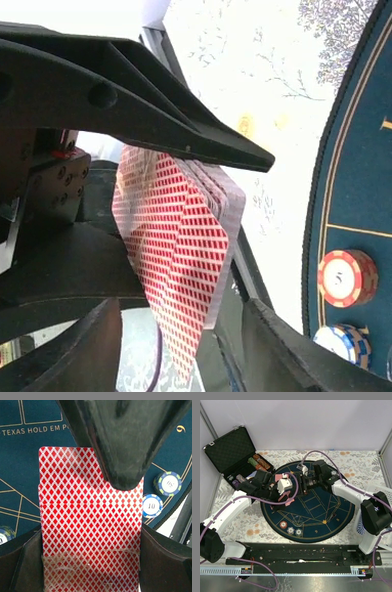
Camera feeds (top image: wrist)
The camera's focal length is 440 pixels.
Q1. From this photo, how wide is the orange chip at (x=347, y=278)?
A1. 4.1 centimetres

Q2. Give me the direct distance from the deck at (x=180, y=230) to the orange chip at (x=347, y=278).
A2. 18.4 centimetres

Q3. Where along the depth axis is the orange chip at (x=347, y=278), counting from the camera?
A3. 30.3 centimetres

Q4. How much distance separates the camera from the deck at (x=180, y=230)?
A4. 16.1 centimetres

